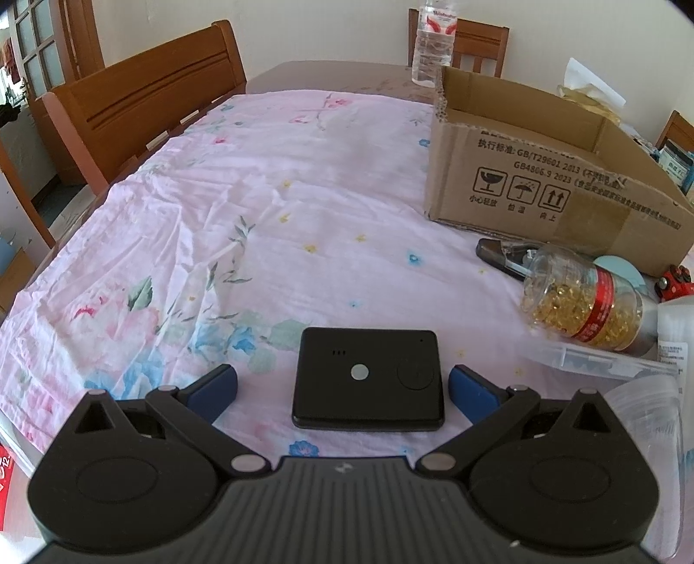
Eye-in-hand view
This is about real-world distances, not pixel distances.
Between the spot at pixel (x=346, y=443) and the spot at pixel (x=284, y=172), how far is it? Round it. -> Somewhere around 8 inches.
Depth estimate for the spot at pixel (x=361, y=321), please. Round it. -> Approximately 7 inches.
For my depth test, please say which of the spot at pixel (x=198, y=97) and the spot at pixel (x=346, y=443) is the farther object. -> It's the spot at pixel (x=198, y=97).
How far would I have to move to get from the spot at pixel (x=198, y=97) to the spot at pixel (x=361, y=321) in a straight line? Round it. -> Somewhere around 20 inches.
If I'm looking through this camera, how far away is the spot at pixel (x=69, y=275)? Round it. -> About 7 inches.
